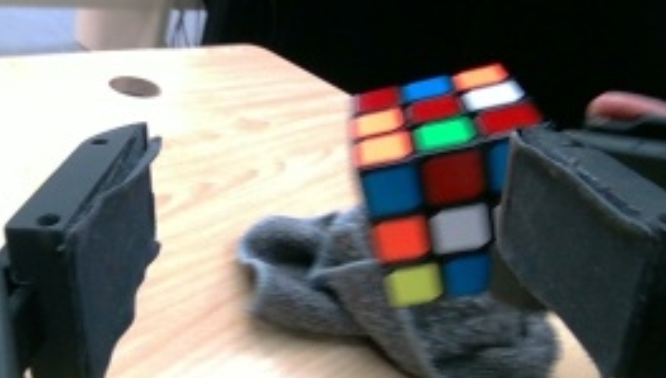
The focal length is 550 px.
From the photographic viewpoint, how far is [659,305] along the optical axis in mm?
71

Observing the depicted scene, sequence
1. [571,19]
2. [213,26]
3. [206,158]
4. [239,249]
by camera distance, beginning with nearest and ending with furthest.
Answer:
[239,249] < [206,158] < [571,19] < [213,26]

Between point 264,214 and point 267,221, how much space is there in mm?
48

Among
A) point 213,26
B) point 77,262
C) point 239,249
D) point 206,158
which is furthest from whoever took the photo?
point 213,26

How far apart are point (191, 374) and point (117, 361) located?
0.033 metres

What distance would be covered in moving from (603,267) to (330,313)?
0.226 m

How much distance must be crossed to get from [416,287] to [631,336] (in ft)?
0.412

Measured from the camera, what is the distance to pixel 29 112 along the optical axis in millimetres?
395

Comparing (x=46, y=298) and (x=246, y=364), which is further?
(x=246, y=364)

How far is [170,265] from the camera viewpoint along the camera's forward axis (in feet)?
1.006

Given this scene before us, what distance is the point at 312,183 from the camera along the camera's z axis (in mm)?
440

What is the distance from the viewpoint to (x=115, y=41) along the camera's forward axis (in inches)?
76.90

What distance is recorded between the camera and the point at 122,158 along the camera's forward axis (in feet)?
0.292

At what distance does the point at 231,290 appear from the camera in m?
0.306

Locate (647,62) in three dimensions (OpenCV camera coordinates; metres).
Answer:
(0.599, -0.246, 1.109)

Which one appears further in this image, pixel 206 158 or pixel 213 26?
pixel 213 26

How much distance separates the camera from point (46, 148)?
1.187ft

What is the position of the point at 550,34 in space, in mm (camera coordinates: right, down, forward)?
(454, -327, 1190)

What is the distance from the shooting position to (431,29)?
1.343m

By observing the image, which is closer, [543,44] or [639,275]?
[639,275]

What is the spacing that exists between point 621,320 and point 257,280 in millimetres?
260

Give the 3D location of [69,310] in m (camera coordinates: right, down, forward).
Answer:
(-0.035, 0.016, 0.070)

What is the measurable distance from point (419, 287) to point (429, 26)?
124.0 centimetres
